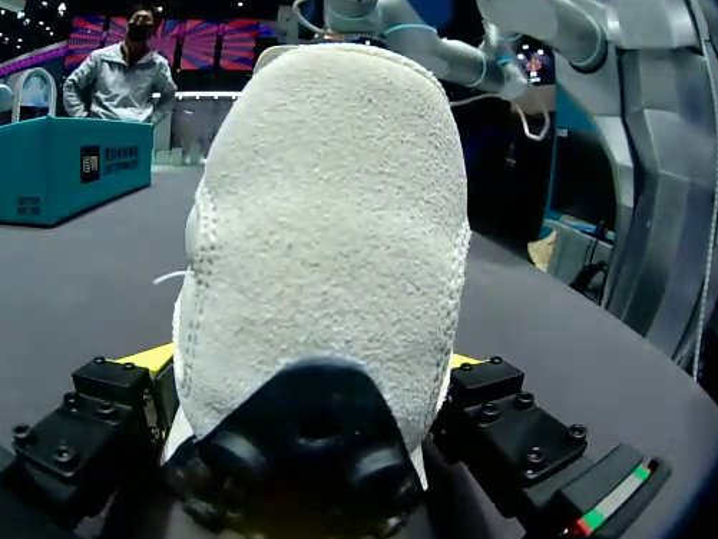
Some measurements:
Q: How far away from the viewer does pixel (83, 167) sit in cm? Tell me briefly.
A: Depth: 27.5 centimeters.
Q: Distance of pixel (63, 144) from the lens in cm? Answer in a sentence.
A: The depth is 21.6 centimeters.
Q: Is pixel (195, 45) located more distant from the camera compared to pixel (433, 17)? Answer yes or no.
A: Yes.
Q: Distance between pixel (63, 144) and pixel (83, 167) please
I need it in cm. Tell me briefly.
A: About 6.3 centimeters, straight-line.
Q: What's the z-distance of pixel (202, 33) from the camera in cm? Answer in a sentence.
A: It's about 367.3 centimeters away.
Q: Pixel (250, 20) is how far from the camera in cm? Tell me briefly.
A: Looks like 394.6 centimeters.
